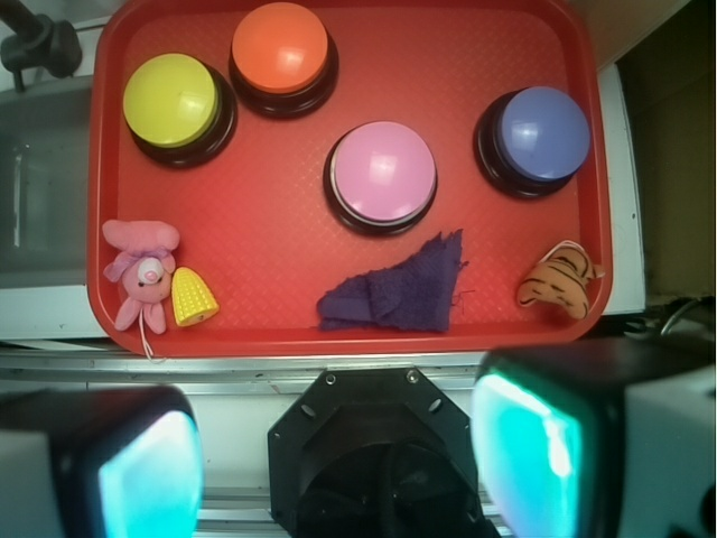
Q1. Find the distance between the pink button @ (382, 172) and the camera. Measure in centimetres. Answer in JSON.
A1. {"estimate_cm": 26.5}

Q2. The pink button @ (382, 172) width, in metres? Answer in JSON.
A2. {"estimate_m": 0.076}

